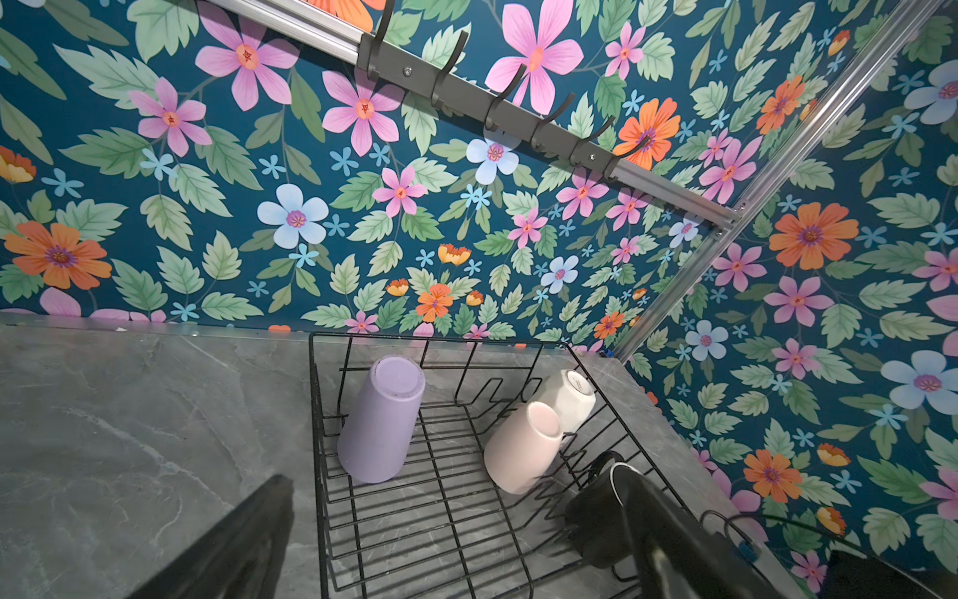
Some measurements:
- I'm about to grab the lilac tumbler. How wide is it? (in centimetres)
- approx. 7.0 centimetres
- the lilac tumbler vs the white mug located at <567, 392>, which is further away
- the white mug
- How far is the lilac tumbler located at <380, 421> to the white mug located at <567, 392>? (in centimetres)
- approx. 27.5 centimetres
